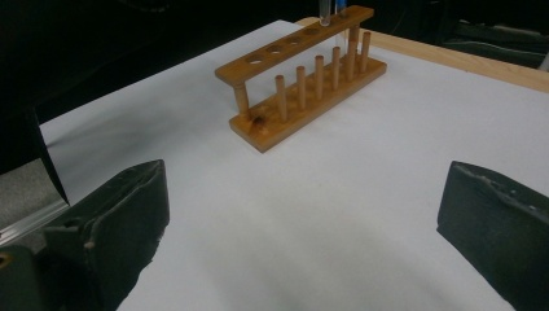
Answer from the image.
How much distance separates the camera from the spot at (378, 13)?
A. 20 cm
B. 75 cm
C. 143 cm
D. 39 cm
C
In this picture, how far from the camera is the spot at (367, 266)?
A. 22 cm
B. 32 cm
A
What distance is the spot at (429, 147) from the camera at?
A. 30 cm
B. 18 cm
A
